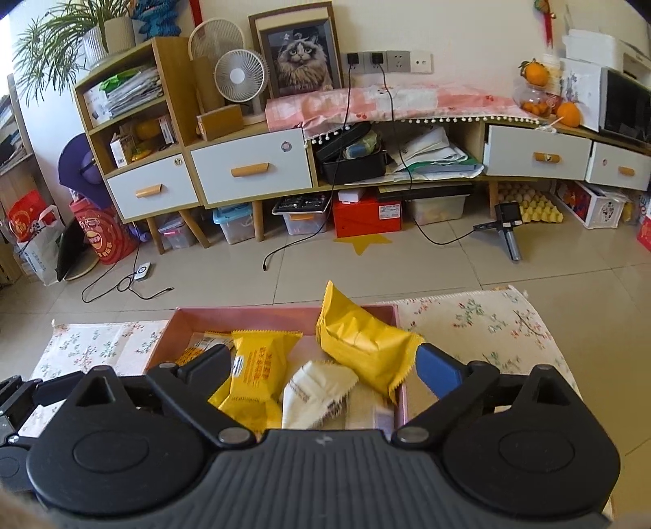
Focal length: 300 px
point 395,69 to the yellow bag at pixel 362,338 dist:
104.5 centimetres.
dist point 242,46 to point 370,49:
44.3 centimetres.
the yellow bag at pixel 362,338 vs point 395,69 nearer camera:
The yellow bag at pixel 362,338.
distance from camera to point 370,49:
83.1 centimetres.
